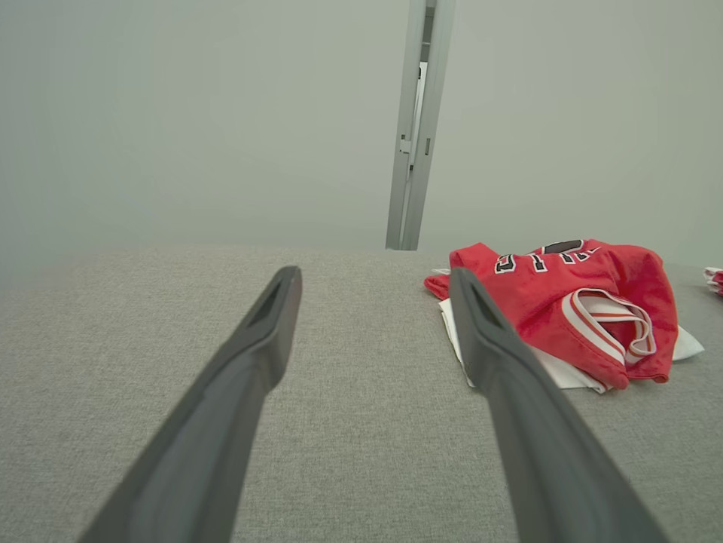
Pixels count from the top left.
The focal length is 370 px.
Which one is closer to the lens, the garment at 568,302 or the point at 496,207, in this image?
[1] the point at 496,207 [2] the garment at 568,302
[2] the garment at 568,302
Which of the point at 630,450 and the point at 521,466 is the camera farther from?
[1] the point at 630,450 [2] the point at 521,466
[1] the point at 630,450
Less than 21 in between the lens and the point at 215,298?
[1] No [2] Yes
[2] Yes
Estimate how far the garment at 568,302 lies from the point at 496,207 in the physical scene.
[1] 11.0 in [2] 107.5 in [3] 50.2 in [4] 23.5 in
[4] 23.5 in
From the camera, how far is the point at 369,163?
[1] 31.5 in [2] 62.0 in [3] 86.9 in [4] 44.2 in
[1] 31.5 in
Is the point at 129,189 farther from the camera than the point at 106,405, or is it the other way around?
[1] the point at 106,405 [2] the point at 129,189
[2] the point at 129,189
